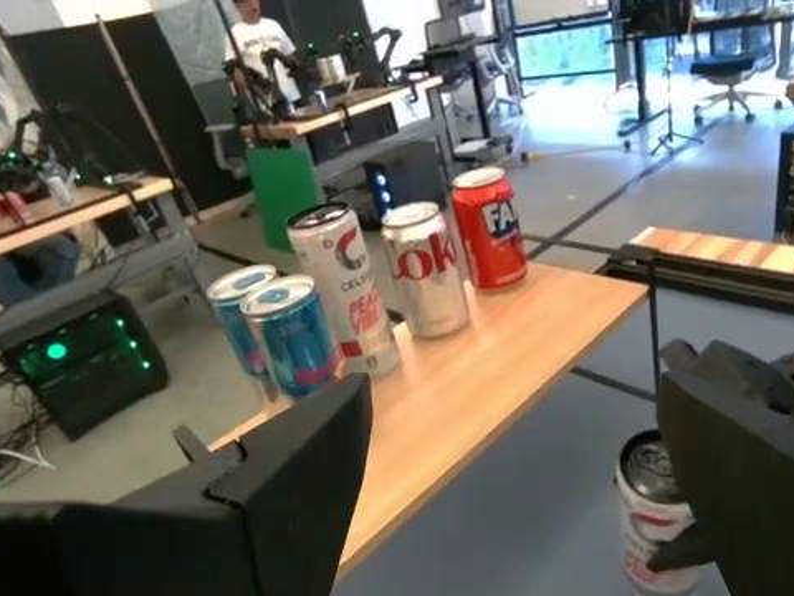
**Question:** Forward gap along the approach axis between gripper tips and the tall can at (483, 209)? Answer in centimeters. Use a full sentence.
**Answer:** The approach depth from the fingertips to the tall can at (483, 209) is about 40.6 centimetres.

